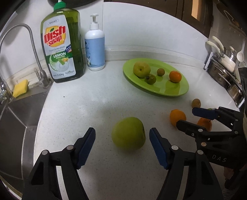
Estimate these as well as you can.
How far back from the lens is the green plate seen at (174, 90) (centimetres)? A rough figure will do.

23 cm

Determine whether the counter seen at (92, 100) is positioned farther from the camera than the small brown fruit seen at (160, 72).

no

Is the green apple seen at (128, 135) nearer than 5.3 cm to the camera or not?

no

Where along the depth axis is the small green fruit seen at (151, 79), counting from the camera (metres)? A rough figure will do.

0.23 m

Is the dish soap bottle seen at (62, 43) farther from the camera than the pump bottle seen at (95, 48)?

no

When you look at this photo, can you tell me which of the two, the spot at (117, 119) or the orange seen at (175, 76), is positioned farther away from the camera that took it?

the orange seen at (175, 76)

